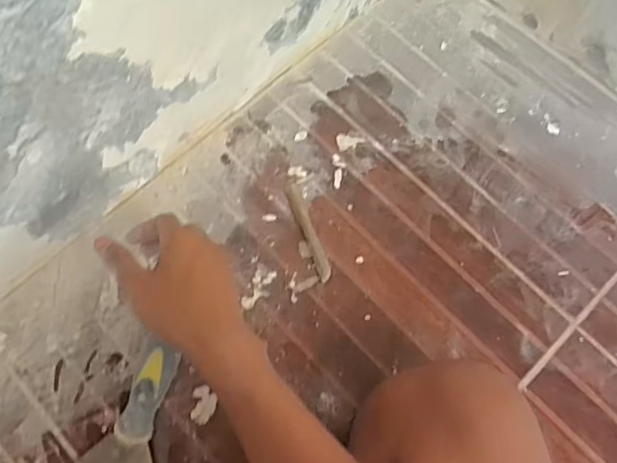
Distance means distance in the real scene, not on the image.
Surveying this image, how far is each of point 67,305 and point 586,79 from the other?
1.962ft

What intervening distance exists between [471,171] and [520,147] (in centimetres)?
6.6

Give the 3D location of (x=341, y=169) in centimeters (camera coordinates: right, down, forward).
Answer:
(3.4, -6.3, 55.3)

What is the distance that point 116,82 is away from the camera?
397mm

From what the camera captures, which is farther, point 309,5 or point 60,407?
point 309,5

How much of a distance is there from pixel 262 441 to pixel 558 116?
472mm

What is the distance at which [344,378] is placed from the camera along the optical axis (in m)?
0.477

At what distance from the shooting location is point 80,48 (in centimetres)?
34.8

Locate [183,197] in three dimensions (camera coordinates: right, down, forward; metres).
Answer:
(-0.124, -0.034, 0.535)

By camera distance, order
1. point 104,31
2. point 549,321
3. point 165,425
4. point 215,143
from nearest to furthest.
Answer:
point 104,31
point 165,425
point 549,321
point 215,143

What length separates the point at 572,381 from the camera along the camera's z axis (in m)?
0.484

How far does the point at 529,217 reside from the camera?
543 mm

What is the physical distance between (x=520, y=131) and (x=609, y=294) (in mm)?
191

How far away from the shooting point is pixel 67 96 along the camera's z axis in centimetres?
36.8

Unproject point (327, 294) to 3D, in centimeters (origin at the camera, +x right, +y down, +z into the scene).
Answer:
(1.8, 6.0, 50.4)

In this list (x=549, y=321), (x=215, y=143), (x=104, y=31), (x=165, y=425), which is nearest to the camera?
(x=104, y=31)

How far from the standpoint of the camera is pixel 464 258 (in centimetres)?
52.5

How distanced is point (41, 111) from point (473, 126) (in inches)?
16.54

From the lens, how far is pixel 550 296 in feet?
1.689

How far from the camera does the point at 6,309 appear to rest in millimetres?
488

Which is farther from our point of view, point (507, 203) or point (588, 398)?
point (507, 203)

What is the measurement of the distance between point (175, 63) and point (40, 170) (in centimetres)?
13.4
